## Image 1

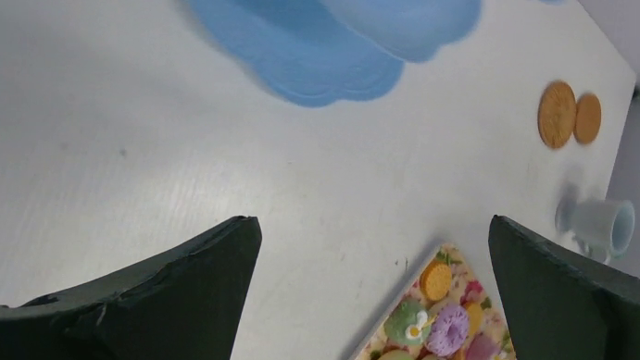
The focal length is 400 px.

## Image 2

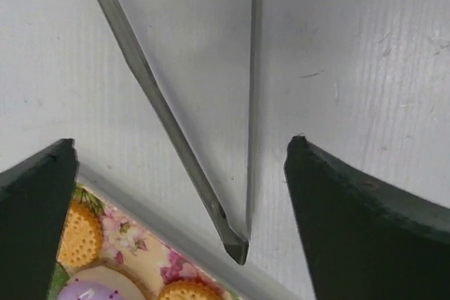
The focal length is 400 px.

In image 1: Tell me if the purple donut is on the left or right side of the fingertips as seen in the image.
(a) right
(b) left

(a)

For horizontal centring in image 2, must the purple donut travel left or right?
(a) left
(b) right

(b)

